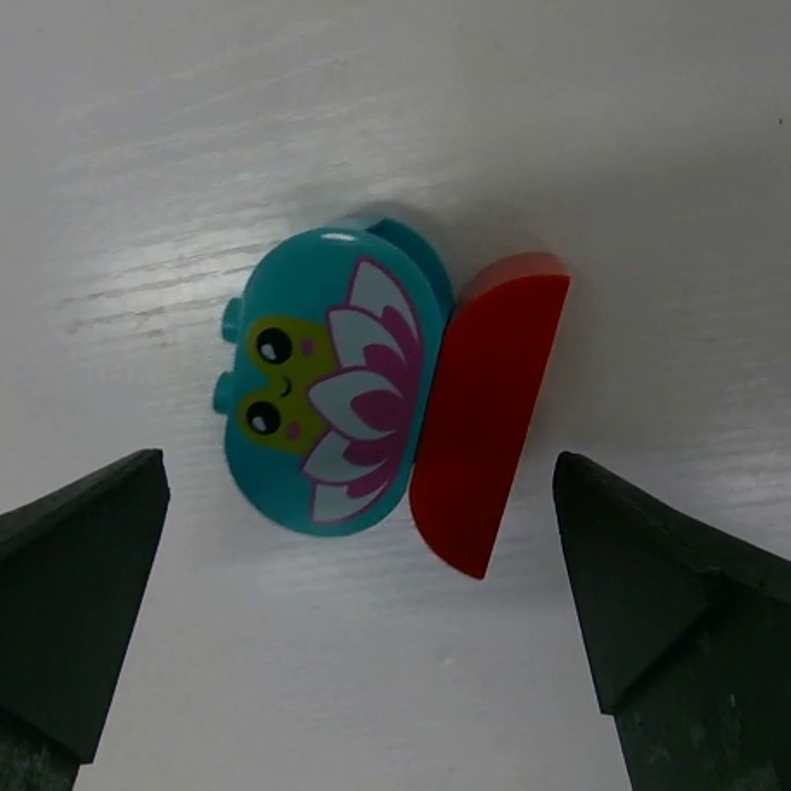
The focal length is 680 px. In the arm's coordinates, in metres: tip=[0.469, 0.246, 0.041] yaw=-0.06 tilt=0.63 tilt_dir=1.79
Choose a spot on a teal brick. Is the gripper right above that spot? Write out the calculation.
Teal brick: at (315, 381)
Going straight down, the gripper lands at: (356, 470)
Offset right in the picture ≈ -0.004 m
Offset up in the picture ≈ 0.024 m
Picture right, in the arm's axes = (cos(yaw), sin(yaw)) = (cos(-0.06), sin(-0.06)) = (0.998, -0.060)
Picture up, in the arm's axes = (-sin(yaw), cos(yaw)) = (0.060, 0.998)
Move = offset right × picture right + offset up × picture up = -0.004 × (0.998, -0.060) + 0.024 × (0.060, 0.998) = (-0.003, 0.024) m
Goal = tip + move = (0.469, 0.246) + (-0.003, 0.024) = (0.466, 0.270) m
Distance to move = √((-0.003)² + 0.024²) = 0.024 m
Lined up (within 0.02 m)? 0.024 ≥ 0.02, so no
